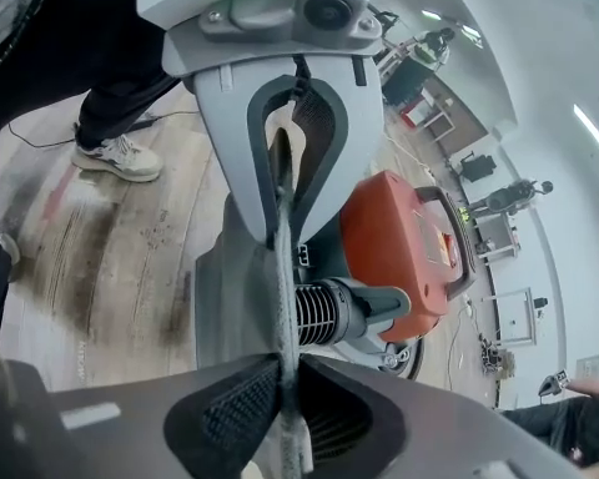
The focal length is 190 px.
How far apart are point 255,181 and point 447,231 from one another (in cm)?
37.7

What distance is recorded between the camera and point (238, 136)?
0.09m

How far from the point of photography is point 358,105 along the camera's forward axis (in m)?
0.09

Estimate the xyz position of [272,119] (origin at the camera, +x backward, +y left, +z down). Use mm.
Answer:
(-934, 140, -652)

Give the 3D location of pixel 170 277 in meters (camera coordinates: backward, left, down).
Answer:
(-0.430, 0.344, 0.093)

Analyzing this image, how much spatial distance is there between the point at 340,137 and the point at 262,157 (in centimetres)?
4.2

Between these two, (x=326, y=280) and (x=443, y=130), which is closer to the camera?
(x=326, y=280)

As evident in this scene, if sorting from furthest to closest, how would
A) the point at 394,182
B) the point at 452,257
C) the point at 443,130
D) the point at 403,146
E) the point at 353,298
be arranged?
the point at 443,130 → the point at 403,146 → the point at 452,257 → the point at 394,182 → the point at 353,298

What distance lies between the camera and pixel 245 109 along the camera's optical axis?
8.4 cm

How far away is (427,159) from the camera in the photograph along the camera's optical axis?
9.537ft

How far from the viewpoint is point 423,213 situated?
9.40 inches

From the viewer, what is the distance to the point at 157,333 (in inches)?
14.14

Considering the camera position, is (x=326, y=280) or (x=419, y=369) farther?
(x=419, y=369)

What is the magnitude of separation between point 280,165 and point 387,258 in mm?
126

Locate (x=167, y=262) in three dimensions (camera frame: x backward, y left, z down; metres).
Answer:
(-0.441, 0.357, 0.054)

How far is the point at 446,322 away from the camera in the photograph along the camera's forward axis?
1.21 m

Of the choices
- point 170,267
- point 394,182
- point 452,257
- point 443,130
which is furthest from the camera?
point 443,130

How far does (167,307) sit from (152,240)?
0.19 meters

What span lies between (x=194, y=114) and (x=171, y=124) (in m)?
0.12

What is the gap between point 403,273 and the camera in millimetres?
157

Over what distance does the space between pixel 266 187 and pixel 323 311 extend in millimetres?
102

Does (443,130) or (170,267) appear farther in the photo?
(443,130)

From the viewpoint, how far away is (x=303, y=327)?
129 millimetres
